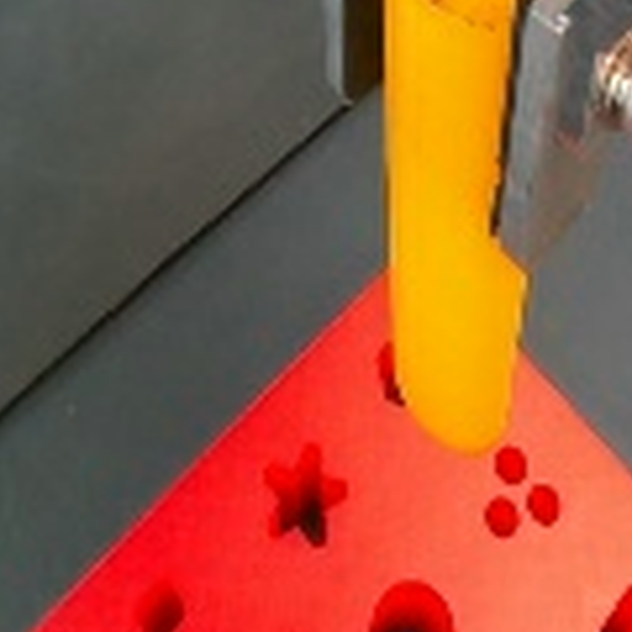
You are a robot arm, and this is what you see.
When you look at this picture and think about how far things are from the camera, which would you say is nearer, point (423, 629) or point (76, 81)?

Point (423, 629).

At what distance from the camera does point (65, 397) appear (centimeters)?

Approximately 44.6 cm.

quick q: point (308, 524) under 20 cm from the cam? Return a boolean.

False

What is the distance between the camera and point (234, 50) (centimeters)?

Approximately 47.8 cm.

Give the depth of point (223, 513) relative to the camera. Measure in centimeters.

Approximately 36.6 cm.

